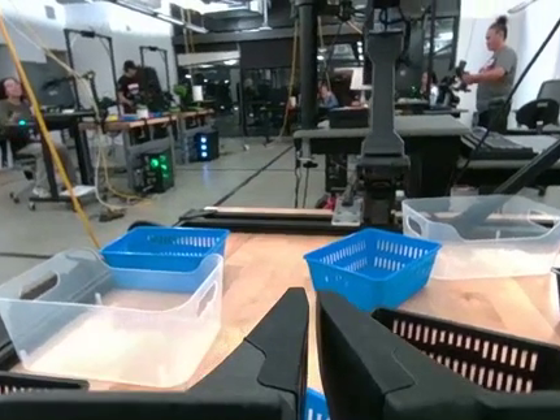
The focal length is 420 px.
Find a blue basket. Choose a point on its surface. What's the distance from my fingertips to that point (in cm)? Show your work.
Where the fingertips would meet: at (307, 311), depth ≈ 11.0 cm
Blue basket: at (361, 255), depth ≈ 59.6 cm
Ahead = object depth - fingertip depth = 59.6 - 11.0 = 48.6 cm
Right of the fingertips ≈ 12.2 cm
Down from the fingertips ≈ 0.6 cm
Total distance = sqrt(ahead^2 + right^2 + down^2) = sqrt(48.6^2 + 12.2^2 + 0.6^2) = 50.1 cm
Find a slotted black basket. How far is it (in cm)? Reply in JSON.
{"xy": [515, 364], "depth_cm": 33.1}
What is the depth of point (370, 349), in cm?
7.2
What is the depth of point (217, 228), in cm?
79.8
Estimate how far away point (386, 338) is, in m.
0.076
